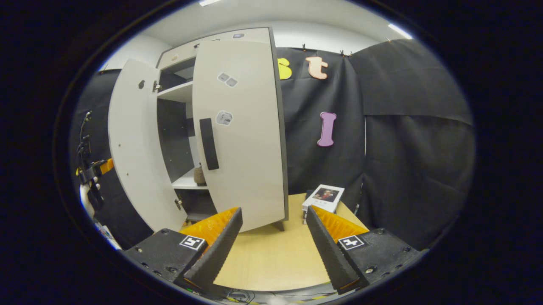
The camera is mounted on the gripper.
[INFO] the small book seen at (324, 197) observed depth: 0.706 m
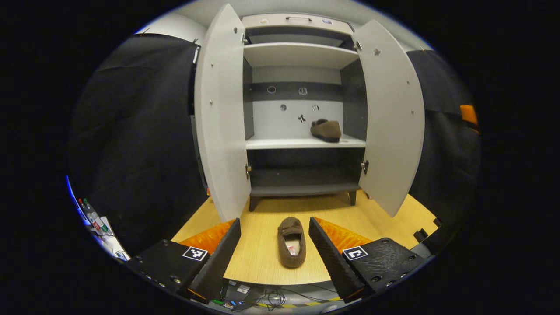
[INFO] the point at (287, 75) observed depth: 0.622 m
